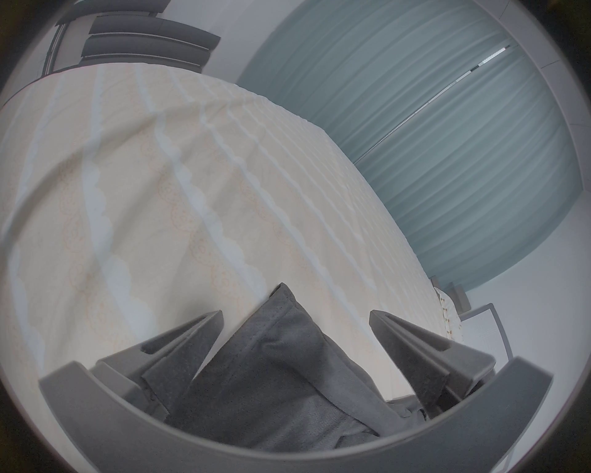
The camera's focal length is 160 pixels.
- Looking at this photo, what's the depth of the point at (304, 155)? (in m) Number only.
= 0.353
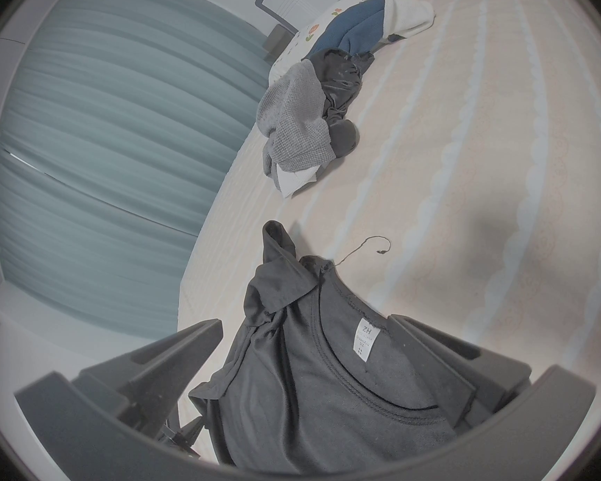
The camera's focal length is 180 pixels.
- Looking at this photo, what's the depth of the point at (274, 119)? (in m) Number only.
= 0.229
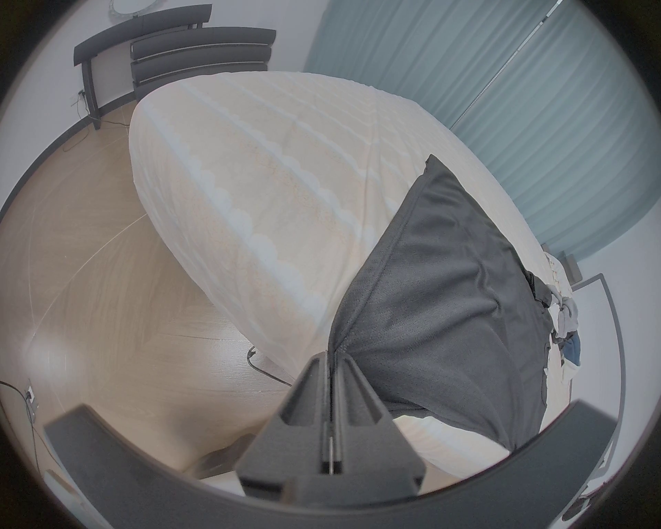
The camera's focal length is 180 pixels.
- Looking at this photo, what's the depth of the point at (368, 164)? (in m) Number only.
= 0.207
